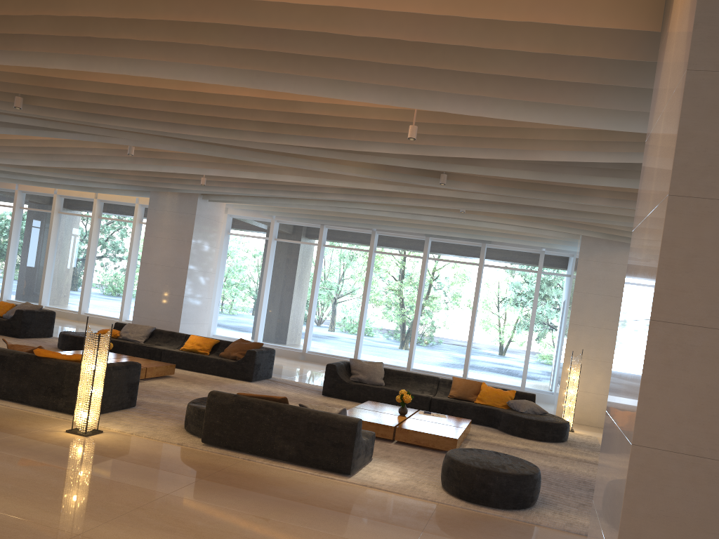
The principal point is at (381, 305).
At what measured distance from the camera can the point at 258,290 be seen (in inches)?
652

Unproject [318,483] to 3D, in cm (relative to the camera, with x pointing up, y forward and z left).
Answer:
(-167, 585, 59)

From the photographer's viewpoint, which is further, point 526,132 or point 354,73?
point 526,132

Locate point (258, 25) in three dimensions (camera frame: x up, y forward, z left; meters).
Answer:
(2.17, 4.83, 0.95)

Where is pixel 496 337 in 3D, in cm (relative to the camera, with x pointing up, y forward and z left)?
(-76, 1496, -278)

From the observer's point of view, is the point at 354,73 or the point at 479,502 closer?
the point at 354,73

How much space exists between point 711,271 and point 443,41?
2.69m

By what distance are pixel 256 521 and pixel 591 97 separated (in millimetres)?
4255

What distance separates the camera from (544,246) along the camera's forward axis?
13.9 metres

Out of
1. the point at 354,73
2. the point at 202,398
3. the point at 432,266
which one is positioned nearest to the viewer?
the point at 354,73

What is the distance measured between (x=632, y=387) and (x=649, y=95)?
9.20ft

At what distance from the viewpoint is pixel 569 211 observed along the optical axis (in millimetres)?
9682

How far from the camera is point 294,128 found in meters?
7.38

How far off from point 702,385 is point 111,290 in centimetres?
1731

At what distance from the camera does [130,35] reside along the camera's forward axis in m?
5.25

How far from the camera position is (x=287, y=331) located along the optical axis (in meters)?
16.3

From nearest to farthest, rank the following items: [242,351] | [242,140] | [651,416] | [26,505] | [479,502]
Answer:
[651,416] → [26,505] → [479,502] → [242,140] → [242,351]

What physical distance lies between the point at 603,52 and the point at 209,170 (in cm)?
769

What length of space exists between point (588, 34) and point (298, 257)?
12.3m

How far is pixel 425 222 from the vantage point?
14237 mm

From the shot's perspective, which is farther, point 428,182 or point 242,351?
point 242,351

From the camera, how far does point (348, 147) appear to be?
291 inches

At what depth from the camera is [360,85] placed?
551 cm
